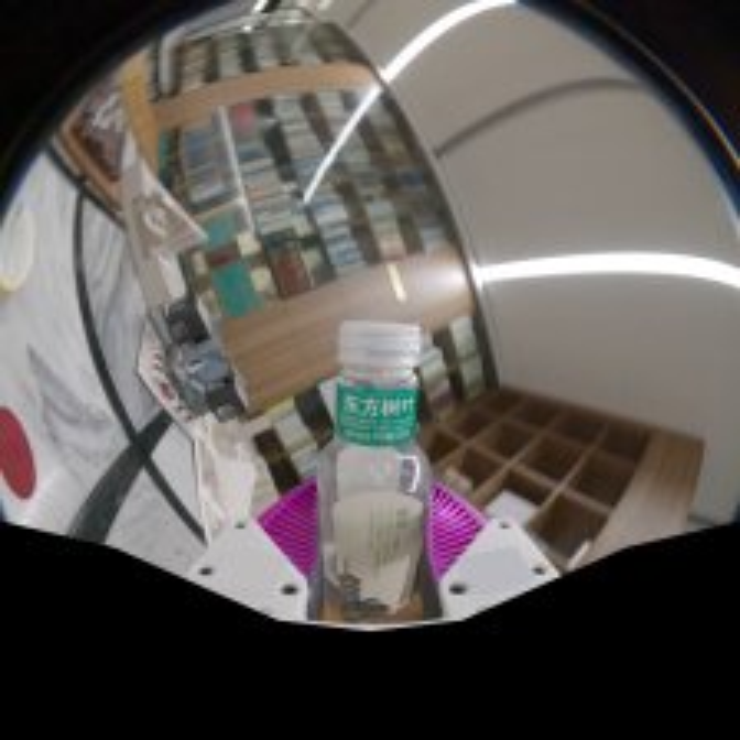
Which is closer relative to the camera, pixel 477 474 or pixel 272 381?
pixel 272 381

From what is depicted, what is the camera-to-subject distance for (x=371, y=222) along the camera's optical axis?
7.834ft

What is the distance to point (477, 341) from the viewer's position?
121.50 inches

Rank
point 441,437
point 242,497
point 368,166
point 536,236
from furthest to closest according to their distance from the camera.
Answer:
point 441,437
point 368,166
point 536,236
point 242,497

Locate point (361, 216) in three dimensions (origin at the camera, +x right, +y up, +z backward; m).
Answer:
(-0.078, 1.385, -2.363)

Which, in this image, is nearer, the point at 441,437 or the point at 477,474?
the point at 477,474

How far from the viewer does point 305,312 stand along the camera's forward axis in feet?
7.42

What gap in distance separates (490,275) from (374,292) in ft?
4.30

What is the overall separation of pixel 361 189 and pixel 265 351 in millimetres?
1689

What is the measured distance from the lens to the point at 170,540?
318 mm

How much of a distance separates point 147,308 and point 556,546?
2.77m

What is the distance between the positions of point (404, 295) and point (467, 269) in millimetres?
878

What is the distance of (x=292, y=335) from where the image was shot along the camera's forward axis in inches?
88.27

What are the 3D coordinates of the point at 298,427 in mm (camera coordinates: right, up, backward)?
(-612, -502, -2394)

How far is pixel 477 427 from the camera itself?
121.84 inches

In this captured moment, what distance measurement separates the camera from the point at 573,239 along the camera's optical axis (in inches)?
70.35

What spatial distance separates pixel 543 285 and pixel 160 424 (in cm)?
289.2

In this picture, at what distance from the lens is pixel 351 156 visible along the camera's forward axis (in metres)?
2.19

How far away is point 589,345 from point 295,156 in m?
3.15

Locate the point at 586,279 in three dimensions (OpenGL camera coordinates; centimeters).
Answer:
(183.3, 76.4, -183.8)

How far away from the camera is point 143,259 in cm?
61.4

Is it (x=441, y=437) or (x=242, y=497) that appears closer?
(x=242, y=497)

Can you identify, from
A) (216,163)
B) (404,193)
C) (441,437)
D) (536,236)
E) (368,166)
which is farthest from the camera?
(441,437)
